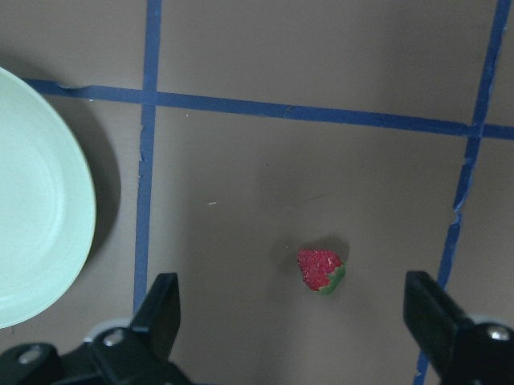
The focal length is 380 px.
> Quick one: lateral offset from the jaws to the strawberry at <322, 268> (centimetres)? No need to be exact.
right: 3
> How big is the sideways gap from the hand to the plate at <46, 190>, and which way (centimetres)? No need to be exact.
left: 17
> Going 5.6 centimeters along the direction the fingers point: short of the strawberry at <322, 268> still?
Yes
